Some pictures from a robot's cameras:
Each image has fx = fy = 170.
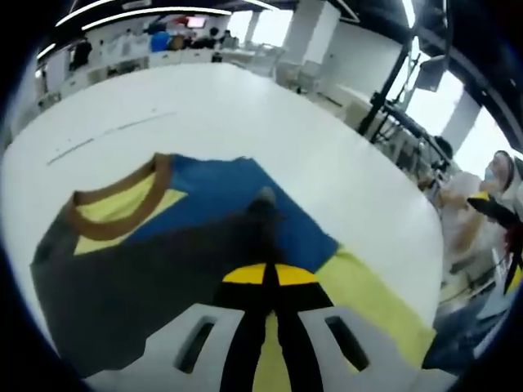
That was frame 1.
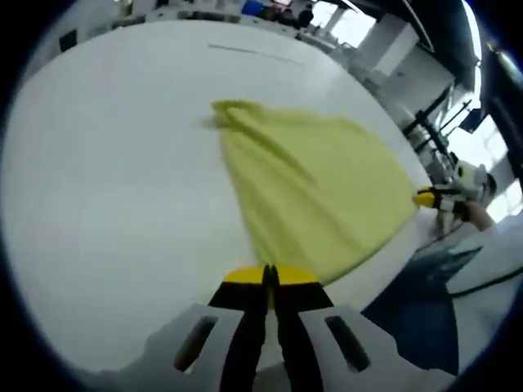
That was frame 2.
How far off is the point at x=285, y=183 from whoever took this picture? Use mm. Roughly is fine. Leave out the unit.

170

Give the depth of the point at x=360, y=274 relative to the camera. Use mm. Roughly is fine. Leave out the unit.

153

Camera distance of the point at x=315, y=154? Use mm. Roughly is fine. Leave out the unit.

212

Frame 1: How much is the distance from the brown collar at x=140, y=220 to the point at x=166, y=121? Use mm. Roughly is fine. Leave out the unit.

196

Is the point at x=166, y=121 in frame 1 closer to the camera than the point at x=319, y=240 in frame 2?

no

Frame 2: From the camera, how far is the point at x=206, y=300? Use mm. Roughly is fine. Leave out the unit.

99

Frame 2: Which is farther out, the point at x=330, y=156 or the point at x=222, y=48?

point at x=222, y=48

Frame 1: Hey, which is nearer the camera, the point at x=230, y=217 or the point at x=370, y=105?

point at x=230, y=217

